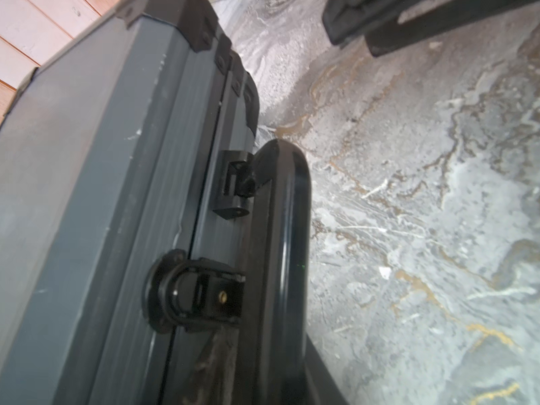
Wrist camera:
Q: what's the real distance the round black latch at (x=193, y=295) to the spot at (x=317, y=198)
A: The distance separating the round black latch at (x=193, y=295) and the spot at (x=317, y=198) is roughly 93 mm.
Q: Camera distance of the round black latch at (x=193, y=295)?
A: The range from the camera to the round black latch at (x=193, y=295) is 90 mm.
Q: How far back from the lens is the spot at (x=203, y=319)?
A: The camera's distance to the spot at (x=203, y=319) comes out to 89 mm.
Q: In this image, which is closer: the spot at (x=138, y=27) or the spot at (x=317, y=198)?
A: Comparing the spot at (x=138, y=27) and the spot at (x=317, y=198), the smaller distance from the camera belongs to the spot at (x=138, y=27).
